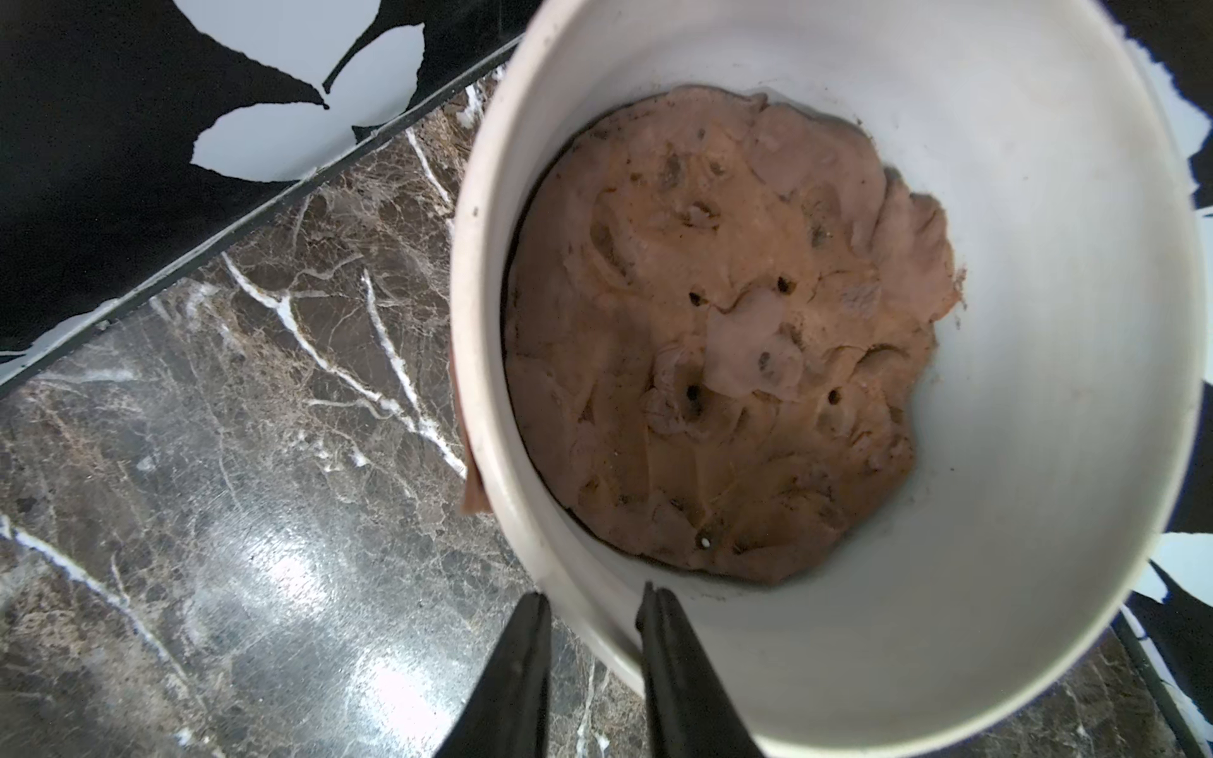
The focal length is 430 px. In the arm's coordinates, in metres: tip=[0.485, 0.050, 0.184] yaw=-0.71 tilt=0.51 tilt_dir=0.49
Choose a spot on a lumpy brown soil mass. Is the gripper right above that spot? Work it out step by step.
Lumpy brown soil mass: pixel (722, 328)
Spot straight below the gripper: (596, 607)
Gap right in the image ≈ 0.057 m
Gap up in the image ≈ 0.064 m
Image right, in the arm's axes = (cos(yaw), sin(yaw)) = (cos(-0.71), sin(-0.71)) = (0.758, -0.652)
Image up, in the arm's axes = (-sin(yaw), cos(yaw)) = (0.652, 0.758)
Move = gap right * image right + gap up * image up = 0.057 * (0.758, -0.652) + 0.064 * (0.652, 0.758) = (0.085, 0.011) m
Goal = tip + move = (0.485, 0.050) + (0.085, 0.011) = (0.570, 0.061) m
Distance to move = sqrt(0.085^2 + 0.011^2) = 0.086 m
Lined up (within 0.02 m)? 0.086 >= 0.02, so no
